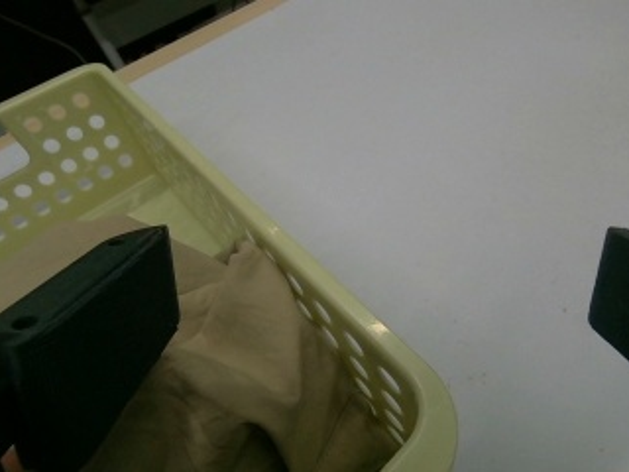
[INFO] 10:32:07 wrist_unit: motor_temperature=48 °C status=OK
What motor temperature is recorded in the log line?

The recorded motor temperature is 48 °C.

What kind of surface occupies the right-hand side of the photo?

It is a plain, pale whitish-grey tabletop.

Now determine: the bare table seen at (484, 148) or the cloth seen at (260, 345), which is farther from the camera?

The bare table.

How far back from the lens is the point at (543, 398)?

7 in.

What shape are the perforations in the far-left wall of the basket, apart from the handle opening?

Round

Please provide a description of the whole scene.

A pale yellow-green plastic basket holding crumpled brownish fabric stands on a light-coloured table. Two dark gripper fingers are visible at the left and right of the view. The area beyond the table's edge at the upper left is dark.

Determine the distance from the point at (211, 142) to the bare table seen at (484, 148).

8 in.

